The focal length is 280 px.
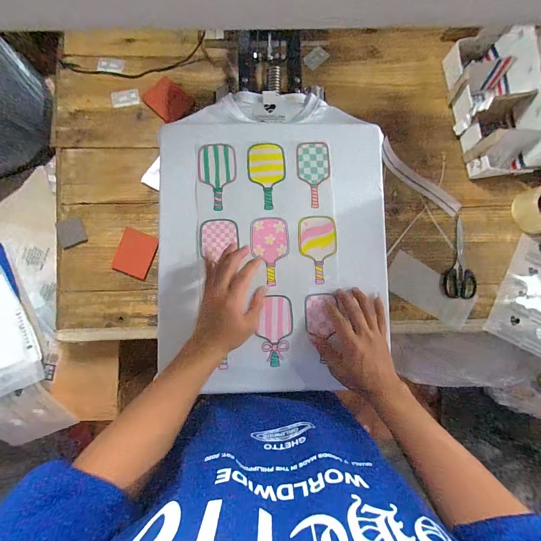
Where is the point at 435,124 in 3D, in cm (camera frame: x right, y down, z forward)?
(38.0, -33.5, 64.1)

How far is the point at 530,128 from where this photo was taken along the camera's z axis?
57.6cm

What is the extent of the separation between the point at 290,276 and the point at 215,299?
146mm

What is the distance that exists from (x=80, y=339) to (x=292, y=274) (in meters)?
0.469

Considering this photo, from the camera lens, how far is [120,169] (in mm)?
594

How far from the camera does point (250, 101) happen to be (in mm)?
539

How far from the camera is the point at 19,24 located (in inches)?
23.35

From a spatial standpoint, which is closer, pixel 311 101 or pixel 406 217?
pixel 311 101

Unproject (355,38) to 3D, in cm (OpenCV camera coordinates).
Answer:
(20.0, -54.4, 65.3)

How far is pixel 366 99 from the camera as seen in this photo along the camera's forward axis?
646 millimetres

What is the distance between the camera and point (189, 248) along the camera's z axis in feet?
1.532

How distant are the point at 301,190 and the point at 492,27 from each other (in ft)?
1.926

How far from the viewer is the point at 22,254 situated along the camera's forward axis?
65.8 centimetres

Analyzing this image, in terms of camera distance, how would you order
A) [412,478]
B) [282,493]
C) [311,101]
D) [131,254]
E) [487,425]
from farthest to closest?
[487,425] → [131,254] → [311,101] → [412,478] → [282,493]

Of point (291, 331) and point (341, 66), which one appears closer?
point (291, 331)

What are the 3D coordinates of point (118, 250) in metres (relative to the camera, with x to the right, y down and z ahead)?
(-0.328, -0.044, 0.601)

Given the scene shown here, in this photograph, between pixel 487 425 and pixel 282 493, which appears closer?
pixel 282 493

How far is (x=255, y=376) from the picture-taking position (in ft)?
1.496

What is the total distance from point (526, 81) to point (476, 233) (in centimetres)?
31.4

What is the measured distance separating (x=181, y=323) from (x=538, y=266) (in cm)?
77.6

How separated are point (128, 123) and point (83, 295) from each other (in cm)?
38.6

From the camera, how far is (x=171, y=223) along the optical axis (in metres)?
0.465

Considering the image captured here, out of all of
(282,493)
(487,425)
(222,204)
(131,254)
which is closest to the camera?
(282,493)
